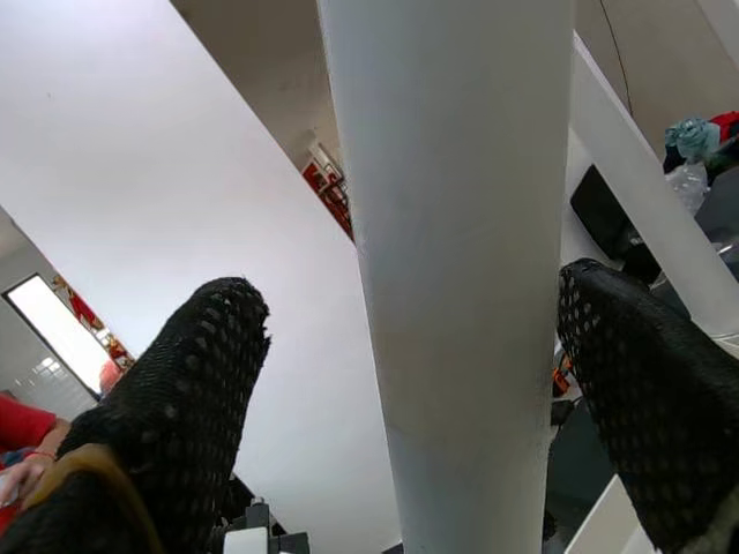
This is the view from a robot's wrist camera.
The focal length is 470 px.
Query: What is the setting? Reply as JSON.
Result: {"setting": "indoor room"}
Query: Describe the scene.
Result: Two dark, perforated gripper fingers point into the view on either side of a long, pale, smooth object. Large white surfaces fill much of the tilted view behind it. Part of a person in red shows at the lower left, and a pile of fabric and plastic lies at the upper right.
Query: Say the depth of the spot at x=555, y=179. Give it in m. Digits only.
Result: 0.073
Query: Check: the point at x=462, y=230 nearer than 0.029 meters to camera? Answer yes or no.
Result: No
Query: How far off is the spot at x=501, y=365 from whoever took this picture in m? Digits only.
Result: 0.079
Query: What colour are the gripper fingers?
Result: The gripper fingers are black.
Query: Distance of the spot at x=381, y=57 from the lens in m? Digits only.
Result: 0.062
